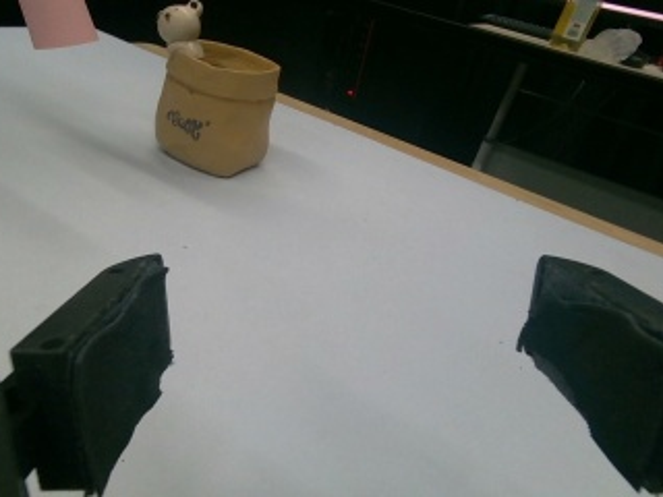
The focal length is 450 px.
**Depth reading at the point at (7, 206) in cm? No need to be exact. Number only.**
24

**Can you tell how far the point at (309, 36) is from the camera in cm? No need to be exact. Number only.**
175

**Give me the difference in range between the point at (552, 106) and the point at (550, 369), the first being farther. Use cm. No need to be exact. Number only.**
145

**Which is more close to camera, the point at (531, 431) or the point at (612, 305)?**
point at (612, 305)

